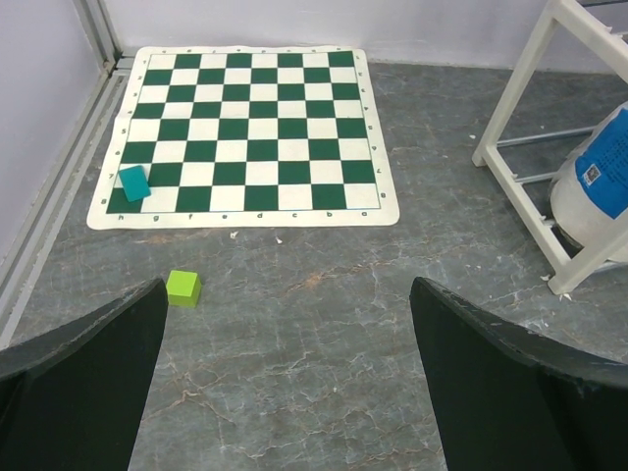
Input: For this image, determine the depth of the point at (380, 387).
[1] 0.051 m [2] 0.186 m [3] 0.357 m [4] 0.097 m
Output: 3
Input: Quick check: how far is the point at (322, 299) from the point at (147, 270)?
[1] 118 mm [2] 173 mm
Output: 2
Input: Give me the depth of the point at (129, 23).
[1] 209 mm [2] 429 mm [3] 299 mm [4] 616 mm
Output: 4
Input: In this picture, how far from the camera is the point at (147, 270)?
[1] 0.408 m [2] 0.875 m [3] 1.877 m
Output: 1
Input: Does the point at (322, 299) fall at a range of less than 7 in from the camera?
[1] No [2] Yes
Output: 1
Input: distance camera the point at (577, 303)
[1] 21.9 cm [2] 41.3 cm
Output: 2
